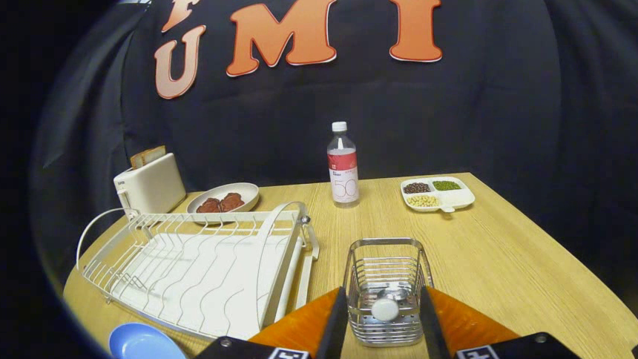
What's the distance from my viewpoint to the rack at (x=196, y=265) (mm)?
Its depth is about 347 millimetres.
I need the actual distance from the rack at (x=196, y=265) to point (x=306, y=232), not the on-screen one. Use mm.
roughly 204 millimetres
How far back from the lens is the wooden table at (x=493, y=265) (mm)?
Roughly 250 millimetres from the viewpoint.
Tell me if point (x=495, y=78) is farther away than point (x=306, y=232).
yes
